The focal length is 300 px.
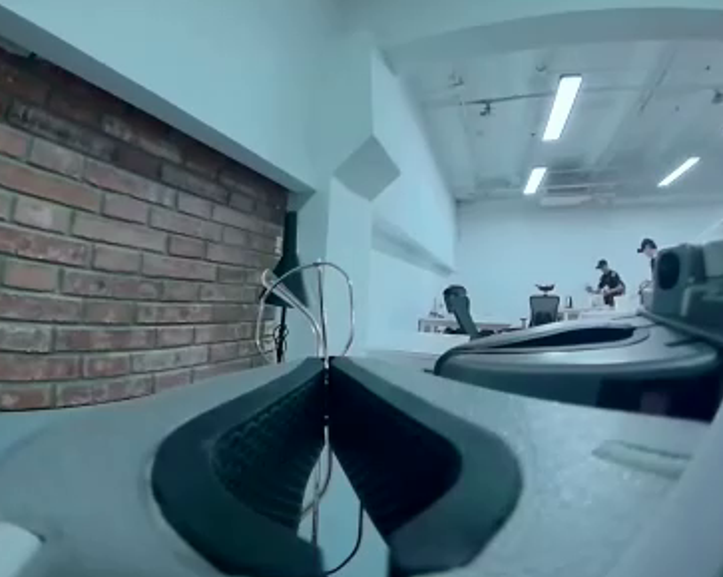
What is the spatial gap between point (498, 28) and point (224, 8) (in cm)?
107.9

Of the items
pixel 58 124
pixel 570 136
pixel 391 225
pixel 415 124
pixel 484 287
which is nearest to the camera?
pixel 58 124

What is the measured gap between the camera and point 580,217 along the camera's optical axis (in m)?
4.33

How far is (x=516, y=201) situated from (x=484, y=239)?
0.84 metres

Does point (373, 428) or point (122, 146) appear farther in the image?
point (122, 146)

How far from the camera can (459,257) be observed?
505.7cm

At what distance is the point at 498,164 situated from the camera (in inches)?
157.80

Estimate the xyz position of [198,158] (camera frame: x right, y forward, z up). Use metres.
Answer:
(-0.447, 0.692, 0.342)

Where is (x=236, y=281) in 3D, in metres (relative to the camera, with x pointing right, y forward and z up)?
(-0.387, 0.891, 0.012)

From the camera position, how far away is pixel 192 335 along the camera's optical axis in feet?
2.47

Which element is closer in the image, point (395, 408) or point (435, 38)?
point (395, 408)

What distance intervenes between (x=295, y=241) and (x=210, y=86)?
44.6 cm

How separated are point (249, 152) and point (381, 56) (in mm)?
816

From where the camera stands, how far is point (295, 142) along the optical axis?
0.89m

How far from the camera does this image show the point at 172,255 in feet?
2.19

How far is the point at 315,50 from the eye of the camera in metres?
0.94

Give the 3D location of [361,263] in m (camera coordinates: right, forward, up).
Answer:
(0.001, 1.292, 0.105)

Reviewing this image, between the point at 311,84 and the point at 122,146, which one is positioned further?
the point at 311,84

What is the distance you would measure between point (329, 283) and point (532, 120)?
3.38 m

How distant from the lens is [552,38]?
2.964 ft

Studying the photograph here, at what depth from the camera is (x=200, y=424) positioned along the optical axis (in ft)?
0.22

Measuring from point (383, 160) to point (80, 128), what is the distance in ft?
3.32

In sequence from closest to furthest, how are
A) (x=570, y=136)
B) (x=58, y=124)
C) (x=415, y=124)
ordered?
(x=58, y=124)
(x=415, y=124)
(x=570, y=136)
